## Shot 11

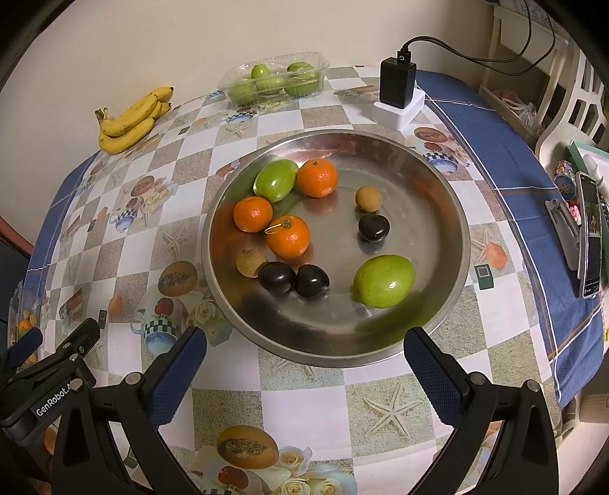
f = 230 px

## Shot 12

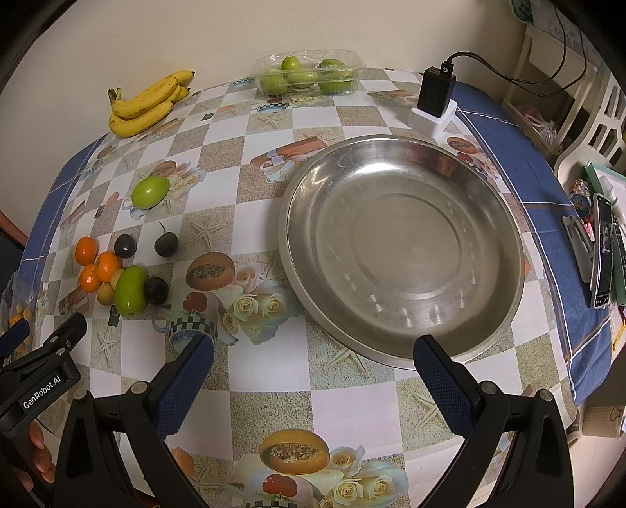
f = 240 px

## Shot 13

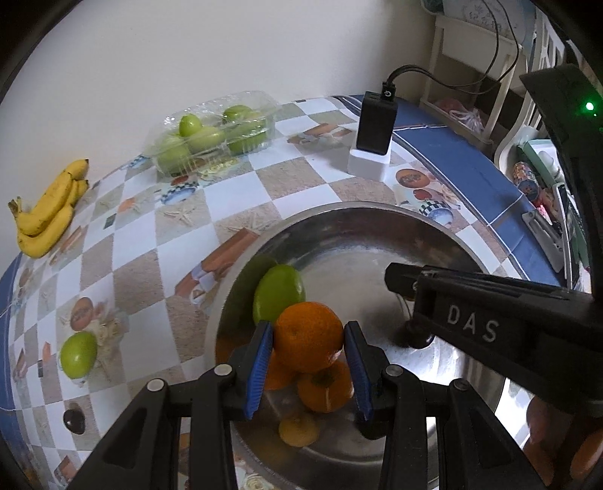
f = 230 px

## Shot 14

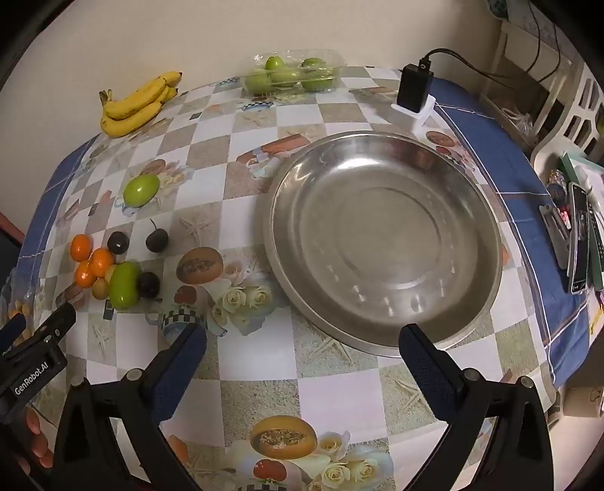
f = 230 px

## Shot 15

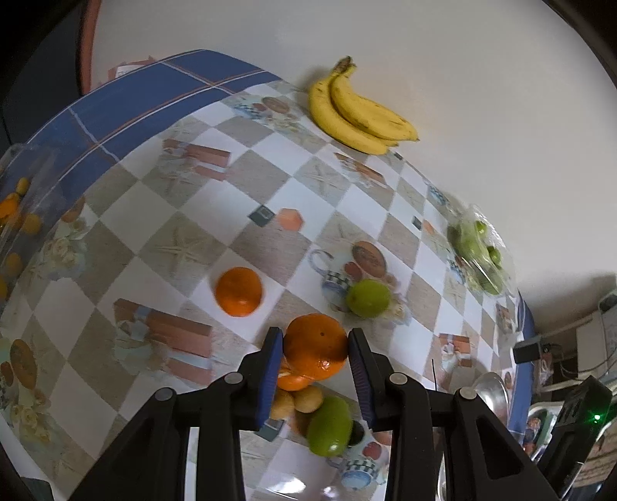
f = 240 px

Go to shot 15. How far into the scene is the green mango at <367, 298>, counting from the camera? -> 21.5 cm from the camera.
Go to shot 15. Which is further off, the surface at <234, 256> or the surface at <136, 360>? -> The surface at <234, 256> is the more distant one.
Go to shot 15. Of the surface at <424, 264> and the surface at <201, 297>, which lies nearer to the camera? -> The surface at <201, 297>, I think.
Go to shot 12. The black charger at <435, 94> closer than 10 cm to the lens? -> no
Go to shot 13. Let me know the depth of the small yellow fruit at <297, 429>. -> Close to 11.6 cm.
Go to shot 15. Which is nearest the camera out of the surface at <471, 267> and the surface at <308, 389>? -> Closer: the surface at <308, 389>
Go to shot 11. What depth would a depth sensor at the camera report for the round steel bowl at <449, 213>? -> Its depth is about 17.7 cm.
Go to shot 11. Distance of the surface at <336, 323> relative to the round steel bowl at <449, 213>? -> Somewhere around 13.9 cm.
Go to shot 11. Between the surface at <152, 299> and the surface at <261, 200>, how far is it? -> The distance is about 15.5 cm.
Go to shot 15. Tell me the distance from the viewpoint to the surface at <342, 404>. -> About 17.6 cm from the camera.
